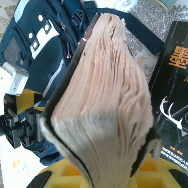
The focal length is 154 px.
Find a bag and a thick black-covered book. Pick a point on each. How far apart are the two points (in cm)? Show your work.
Bag: pixel (39, 35), depth ≈ 38.7 cm
Thick black-covered book: pixel (102, 90), depth ≈ 5.9 cm
Offset across the image ≈ 22.6 cm
Depth offset = 38.7 - 5.9 = 32.8 cm
Distance = √(offset across the image² + depth offset²) = √(22.6² + 32.8²) = 39.8 cm
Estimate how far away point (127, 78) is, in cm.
6.5
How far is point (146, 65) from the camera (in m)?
0.254
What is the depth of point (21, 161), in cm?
53.5
